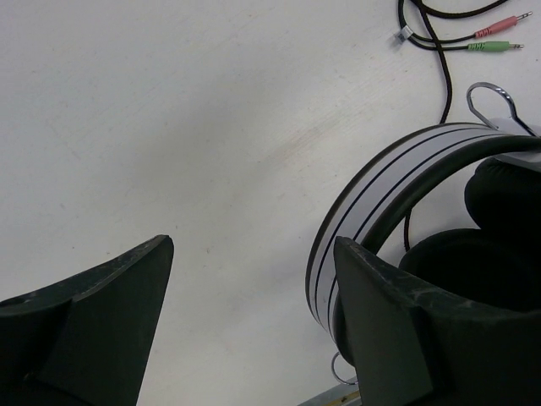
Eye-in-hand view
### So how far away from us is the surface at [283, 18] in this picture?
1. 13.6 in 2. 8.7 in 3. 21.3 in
1

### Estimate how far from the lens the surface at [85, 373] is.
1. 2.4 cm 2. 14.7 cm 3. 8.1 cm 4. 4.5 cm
3

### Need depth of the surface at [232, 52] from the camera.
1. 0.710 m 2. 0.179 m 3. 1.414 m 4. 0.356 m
4

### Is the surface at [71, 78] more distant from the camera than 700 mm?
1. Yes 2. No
2

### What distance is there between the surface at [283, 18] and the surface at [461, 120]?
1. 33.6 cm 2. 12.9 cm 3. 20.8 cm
3

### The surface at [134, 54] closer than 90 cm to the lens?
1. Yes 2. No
1

